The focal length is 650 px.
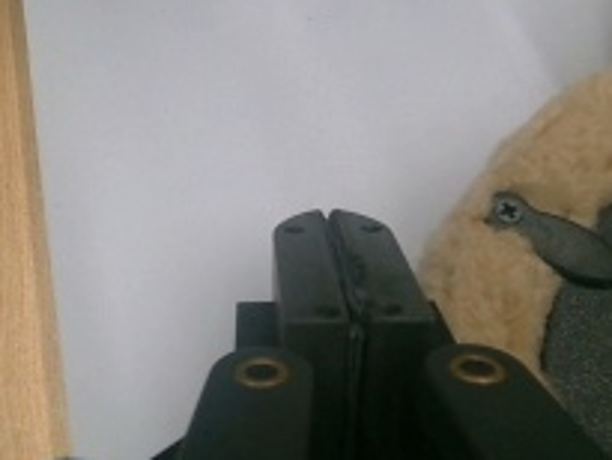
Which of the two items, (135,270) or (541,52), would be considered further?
(541,52)

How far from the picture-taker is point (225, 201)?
13.0 centimetres

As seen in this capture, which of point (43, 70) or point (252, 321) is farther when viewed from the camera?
point (43, 70)

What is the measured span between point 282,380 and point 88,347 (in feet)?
0.201

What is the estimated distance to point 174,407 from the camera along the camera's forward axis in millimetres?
112

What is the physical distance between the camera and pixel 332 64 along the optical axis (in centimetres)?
14.6

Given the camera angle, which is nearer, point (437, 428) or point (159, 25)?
point (437, 428)

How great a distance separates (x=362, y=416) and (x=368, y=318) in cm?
1.2

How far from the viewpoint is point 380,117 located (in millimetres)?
139

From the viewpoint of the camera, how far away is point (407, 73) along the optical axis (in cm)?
14.4

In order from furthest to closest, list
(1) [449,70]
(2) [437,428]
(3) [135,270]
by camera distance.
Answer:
1. (1) [449,70]
2. (3) [135,270]
3. (2) [437,428]

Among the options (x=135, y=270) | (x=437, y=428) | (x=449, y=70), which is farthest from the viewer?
(x=449, y=70)

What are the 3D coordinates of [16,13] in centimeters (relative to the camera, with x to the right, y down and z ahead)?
(-7.2, -5.4, 15.6)

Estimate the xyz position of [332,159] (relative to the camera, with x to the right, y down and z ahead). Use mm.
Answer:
(5, -14, 134)

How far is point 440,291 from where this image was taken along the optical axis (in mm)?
90

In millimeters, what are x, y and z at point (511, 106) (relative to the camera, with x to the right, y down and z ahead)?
(43, -26, 140)

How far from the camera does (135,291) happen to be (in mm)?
122

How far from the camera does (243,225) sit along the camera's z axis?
128mm

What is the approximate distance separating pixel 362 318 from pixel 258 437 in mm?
22

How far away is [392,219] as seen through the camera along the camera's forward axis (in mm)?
128

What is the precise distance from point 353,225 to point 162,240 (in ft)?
0.156

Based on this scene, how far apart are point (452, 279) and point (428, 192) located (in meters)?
0.043
